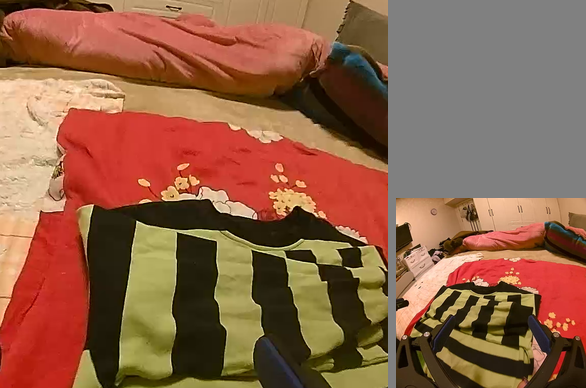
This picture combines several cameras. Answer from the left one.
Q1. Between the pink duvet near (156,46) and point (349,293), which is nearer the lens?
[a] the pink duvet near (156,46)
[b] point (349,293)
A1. b

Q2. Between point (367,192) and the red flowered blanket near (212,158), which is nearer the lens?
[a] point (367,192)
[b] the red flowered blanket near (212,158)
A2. b

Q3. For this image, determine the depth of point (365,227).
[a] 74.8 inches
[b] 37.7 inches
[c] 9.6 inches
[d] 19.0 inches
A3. d

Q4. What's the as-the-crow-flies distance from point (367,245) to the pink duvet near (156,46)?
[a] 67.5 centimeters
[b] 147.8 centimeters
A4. a

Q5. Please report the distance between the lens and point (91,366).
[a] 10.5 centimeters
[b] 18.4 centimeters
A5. b

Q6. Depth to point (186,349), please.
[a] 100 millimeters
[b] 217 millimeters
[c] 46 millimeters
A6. b

